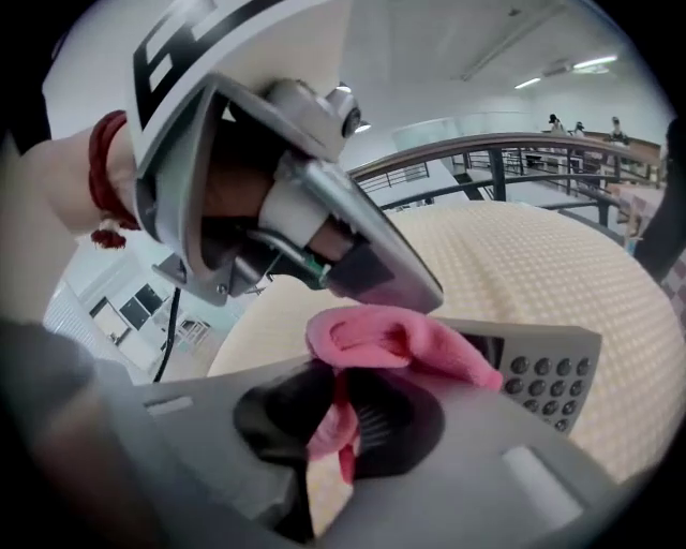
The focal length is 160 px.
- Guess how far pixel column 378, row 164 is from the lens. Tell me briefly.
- Estimated at 71.9 cm.
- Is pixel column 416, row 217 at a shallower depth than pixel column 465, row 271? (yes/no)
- no
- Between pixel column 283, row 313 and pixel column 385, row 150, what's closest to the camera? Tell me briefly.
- Pixel column 283, row 313 sits closer.
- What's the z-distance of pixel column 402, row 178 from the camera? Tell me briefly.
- 634.0 cm.
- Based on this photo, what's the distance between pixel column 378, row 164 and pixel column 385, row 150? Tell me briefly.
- Somewhere around 684.2 cm.
